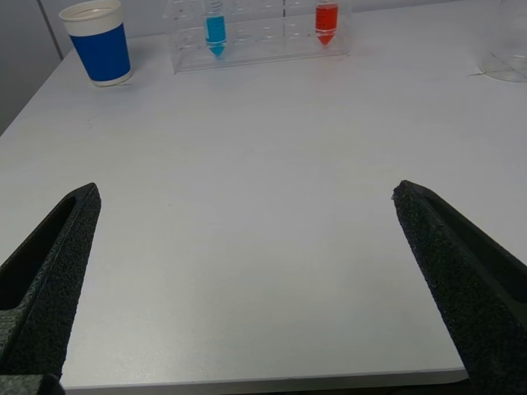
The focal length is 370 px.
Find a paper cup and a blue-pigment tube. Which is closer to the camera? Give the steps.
Paper cup: pixel (94, 17), depth ≈ 44.1 cm
Blue-pigment tube: pixel (217, 47), depth ≈ 50.9 cm
Compare the depths: 44.1 < 50.9
Answer: paper cup
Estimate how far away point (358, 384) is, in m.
0.200
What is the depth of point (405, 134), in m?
0.348
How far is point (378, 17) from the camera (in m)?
0.585
